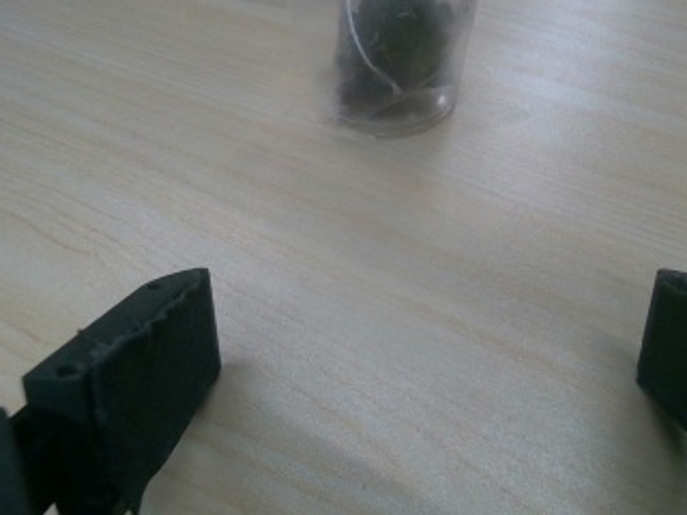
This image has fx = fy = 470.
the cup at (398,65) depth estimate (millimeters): 128
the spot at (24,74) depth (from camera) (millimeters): 176
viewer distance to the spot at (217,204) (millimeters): 134
